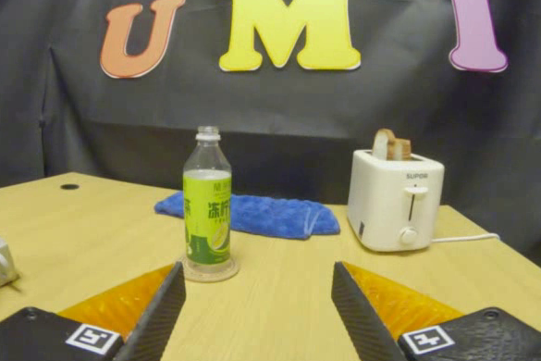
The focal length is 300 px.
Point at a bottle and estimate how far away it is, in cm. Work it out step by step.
Location: (207, 204)
Endpoints: (183, 205), (230, 202)
Apparent size = sqrt((230 - 183)**2 + (205 - 202)**2) = 47 px
True size ~ 6.0 cm
Depth = focal length * true size / apparent size = 300 * 6.0 / 47 = 38.3 cm
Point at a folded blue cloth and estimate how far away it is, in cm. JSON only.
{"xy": [269, 216], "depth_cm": 56.4}
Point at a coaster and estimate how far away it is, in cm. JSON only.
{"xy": [209, 275], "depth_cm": 35.8}
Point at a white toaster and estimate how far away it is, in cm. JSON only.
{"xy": [396, 201], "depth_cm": 40.0}
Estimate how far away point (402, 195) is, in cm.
39.6
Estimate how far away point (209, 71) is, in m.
0.765
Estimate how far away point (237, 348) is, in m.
0.215
